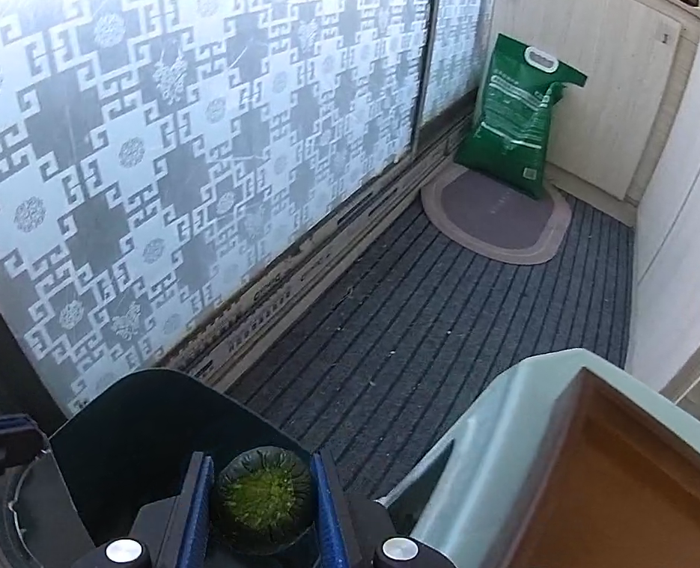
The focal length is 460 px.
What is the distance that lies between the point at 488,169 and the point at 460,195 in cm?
18.6

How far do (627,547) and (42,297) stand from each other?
0.443 metres

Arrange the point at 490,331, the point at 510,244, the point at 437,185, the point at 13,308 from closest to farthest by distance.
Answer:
the point at 13,308 → the point at 490,331 → the point at 510,244 → the point at 437,185

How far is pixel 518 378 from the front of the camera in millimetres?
228

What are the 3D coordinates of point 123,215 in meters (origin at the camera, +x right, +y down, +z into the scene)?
(-0.207, -0.069, 0.387)

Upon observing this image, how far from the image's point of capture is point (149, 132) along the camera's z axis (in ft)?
1.220

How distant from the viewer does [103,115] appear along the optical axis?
0.319 m

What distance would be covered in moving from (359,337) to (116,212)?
0.496 metres

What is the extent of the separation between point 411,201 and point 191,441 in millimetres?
859

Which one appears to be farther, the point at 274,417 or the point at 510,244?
the point at 510,244

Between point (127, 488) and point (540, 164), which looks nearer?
point (127, 488)

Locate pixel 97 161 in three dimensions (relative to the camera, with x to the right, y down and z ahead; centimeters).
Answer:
(-20.4, -11.0, 33.4)

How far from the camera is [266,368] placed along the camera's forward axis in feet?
2.349

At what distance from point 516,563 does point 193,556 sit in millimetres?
112

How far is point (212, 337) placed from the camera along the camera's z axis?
0.607m

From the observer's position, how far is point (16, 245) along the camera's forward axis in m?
0.290

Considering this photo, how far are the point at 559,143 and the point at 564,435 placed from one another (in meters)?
1.319

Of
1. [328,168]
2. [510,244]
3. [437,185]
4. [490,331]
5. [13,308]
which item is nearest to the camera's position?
[13,308]

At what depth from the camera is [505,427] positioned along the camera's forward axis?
0.202 m

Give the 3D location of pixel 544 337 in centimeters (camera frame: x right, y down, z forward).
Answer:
(39.1, 9.4, 85.3)

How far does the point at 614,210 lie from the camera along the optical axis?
4.161 ft

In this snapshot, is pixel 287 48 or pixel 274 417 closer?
pixel 287 48

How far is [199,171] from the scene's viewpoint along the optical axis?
45.8 cm
